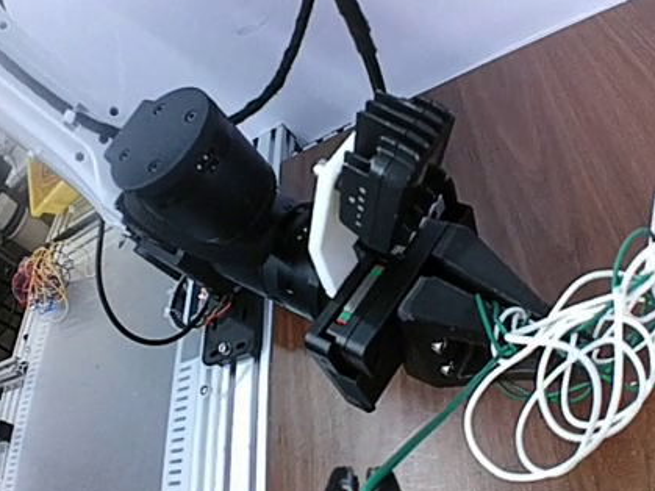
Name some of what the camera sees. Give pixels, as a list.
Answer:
- single green strand (429, 429)

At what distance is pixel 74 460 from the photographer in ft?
1.837

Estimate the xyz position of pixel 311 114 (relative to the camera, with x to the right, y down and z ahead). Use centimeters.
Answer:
(-2.0, -16.5, 66.1)

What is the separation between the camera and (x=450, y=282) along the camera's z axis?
21.7 cm

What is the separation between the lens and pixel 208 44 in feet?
1.874

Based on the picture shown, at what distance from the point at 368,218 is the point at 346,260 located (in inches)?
1.91

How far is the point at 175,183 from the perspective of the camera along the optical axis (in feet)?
0.693

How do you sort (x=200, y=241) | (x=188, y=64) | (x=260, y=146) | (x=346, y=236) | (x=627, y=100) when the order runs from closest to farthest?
(x=346, y=236), (x=200, y=241), (x=627, y=100), (x=188, y=64), (x=260, y=146)

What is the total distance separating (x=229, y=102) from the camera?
64.0cm

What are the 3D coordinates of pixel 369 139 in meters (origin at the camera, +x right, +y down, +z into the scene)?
(0.012, -0.031, 0.155)

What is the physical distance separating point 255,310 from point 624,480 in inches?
13.99

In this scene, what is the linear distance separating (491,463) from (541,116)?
302mm

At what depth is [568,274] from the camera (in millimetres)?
356

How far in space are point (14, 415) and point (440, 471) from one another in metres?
0.678

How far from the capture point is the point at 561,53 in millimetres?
464

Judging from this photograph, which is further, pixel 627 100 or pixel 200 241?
pixel 627 100

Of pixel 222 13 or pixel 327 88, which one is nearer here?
pixel 222 13

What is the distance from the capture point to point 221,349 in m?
0.501
